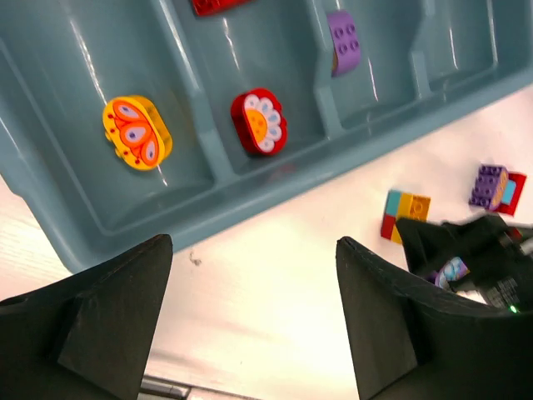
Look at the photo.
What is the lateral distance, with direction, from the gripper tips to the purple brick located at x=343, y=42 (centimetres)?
8.7 to the right
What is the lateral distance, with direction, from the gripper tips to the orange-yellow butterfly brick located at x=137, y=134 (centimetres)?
10.0 to the left
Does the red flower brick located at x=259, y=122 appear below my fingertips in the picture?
no
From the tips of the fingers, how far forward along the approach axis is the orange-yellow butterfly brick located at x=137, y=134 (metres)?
0.135
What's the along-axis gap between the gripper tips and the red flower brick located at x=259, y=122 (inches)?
6.7
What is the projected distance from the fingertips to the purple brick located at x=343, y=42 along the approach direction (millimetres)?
262
